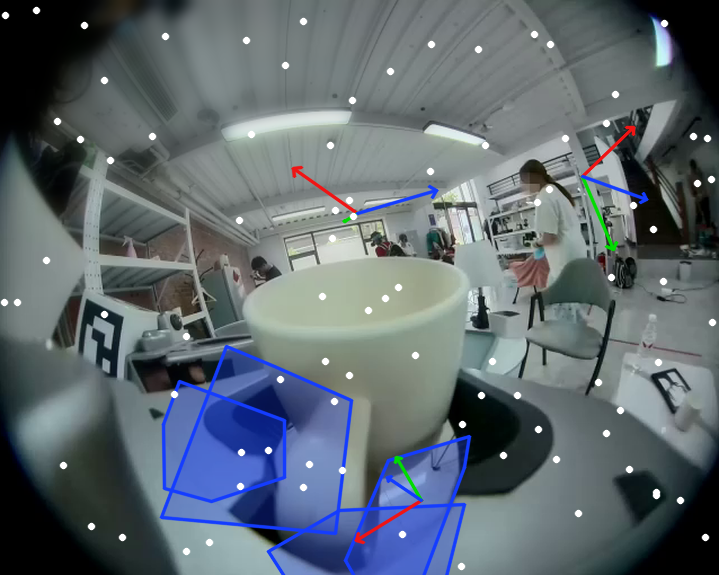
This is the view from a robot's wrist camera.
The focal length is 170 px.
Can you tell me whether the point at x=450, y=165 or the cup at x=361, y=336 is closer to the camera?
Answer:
cup at x=361, y=336
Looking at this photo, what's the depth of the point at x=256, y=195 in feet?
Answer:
8.4
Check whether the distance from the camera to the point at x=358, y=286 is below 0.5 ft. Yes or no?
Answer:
Yes
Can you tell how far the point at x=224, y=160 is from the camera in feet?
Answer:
5.2
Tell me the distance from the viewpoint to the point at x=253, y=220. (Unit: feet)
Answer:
12.0
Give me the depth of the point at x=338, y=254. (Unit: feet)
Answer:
16.4
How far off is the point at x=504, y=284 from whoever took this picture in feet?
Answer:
8.7
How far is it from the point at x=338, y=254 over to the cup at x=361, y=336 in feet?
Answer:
16.7
